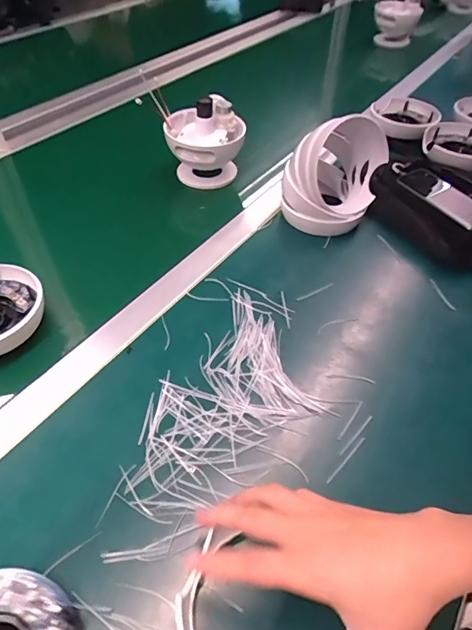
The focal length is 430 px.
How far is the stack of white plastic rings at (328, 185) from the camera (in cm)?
55.1
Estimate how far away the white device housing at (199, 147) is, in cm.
63.1
